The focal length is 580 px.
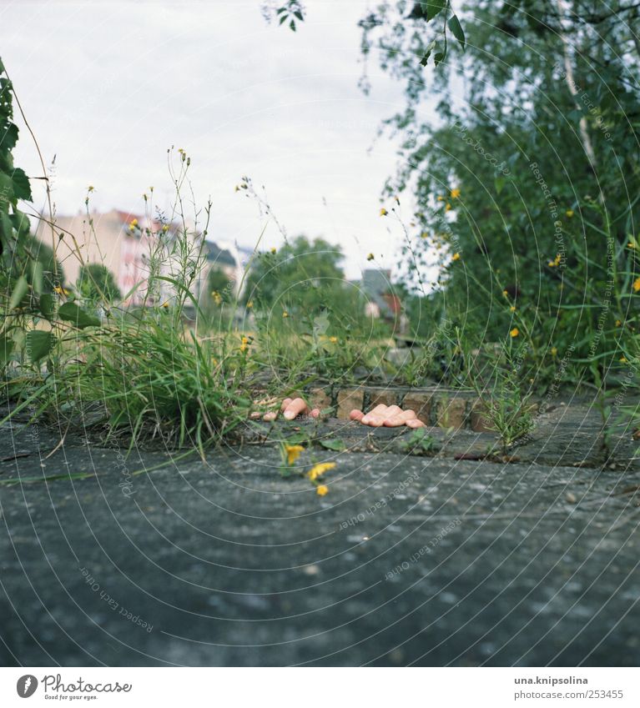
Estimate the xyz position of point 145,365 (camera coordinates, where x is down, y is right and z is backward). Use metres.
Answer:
(0.04, -0.53, -1.77)

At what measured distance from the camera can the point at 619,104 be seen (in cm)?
255

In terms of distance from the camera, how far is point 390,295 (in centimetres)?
441

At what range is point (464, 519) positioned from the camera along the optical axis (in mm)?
1166

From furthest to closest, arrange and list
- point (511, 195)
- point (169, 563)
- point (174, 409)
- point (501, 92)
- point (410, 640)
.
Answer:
point (501, 92), point (511, 195), point (174, 409), point (169, 563), point (410, 640)

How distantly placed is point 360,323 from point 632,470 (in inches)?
82.3

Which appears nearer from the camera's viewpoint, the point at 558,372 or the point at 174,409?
the point at 174,409

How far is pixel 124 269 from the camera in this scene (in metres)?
2.47

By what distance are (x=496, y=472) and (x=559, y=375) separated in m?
1.57

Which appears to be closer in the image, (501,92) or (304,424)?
(304,424)

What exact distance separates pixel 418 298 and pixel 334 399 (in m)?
1.82

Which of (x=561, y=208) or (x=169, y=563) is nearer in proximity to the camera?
(x=169, y=563)

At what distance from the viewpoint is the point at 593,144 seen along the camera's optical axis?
3730 mm

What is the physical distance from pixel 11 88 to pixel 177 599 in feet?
5.12

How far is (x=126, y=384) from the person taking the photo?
1818 mm

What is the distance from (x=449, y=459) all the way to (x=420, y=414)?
83 cm

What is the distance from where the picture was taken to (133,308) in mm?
2135

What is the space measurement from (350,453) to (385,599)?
0.78m

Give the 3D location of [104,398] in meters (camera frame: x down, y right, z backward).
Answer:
(0.13, -0.62, -1.68)

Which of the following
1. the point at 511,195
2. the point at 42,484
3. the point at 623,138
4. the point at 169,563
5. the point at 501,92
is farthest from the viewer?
the point at 501,92

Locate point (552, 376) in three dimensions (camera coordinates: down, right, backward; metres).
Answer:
(0.12, 1.20, -2.99)

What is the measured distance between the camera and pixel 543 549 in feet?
3.44

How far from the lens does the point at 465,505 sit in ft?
4.09
